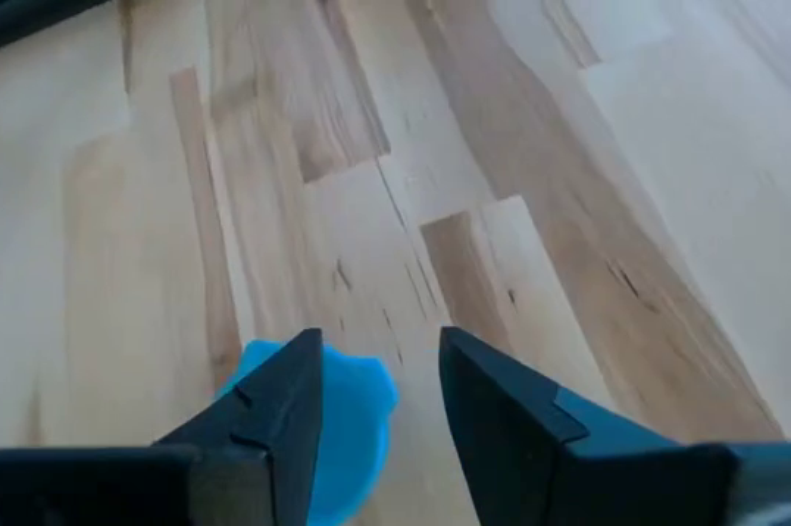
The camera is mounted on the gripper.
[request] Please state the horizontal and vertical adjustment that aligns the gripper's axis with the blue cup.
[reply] left by 0.5 cm, down by 3.7 cm
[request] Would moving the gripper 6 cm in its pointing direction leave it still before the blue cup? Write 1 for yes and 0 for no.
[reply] 0
